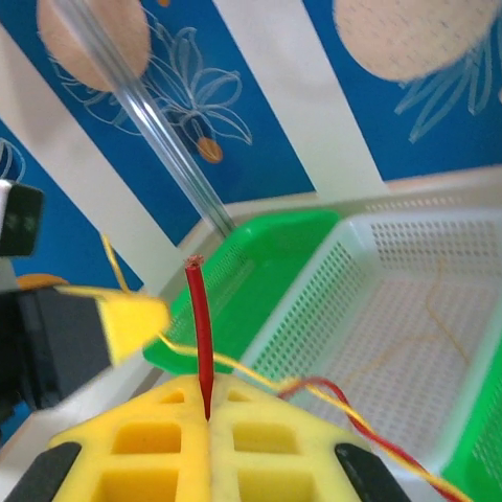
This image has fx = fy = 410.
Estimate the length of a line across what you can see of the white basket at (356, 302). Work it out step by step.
True size ≈ 28.0 cm
Opposite edges: (350, 399), (459, 209)
Apparent size = √((459 - 350)² + (399 - 209)²) = 219 px
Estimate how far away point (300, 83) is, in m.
0.60
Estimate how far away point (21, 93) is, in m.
0.70
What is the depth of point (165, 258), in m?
0.88
